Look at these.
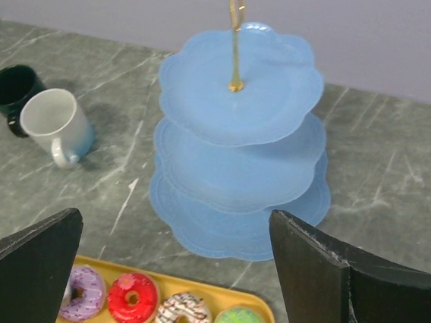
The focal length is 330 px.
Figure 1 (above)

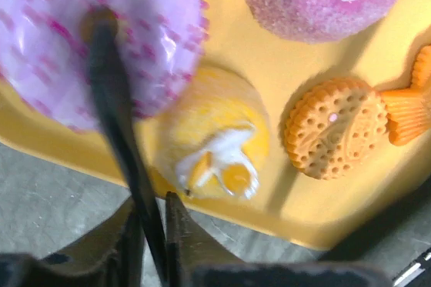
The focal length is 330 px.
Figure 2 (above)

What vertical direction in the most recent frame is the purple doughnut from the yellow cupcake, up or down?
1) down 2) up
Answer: 2
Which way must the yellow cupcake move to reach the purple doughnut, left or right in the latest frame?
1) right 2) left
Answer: 2
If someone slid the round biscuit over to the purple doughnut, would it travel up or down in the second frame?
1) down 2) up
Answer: 2
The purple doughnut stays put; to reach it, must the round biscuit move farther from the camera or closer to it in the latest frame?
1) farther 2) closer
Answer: 2
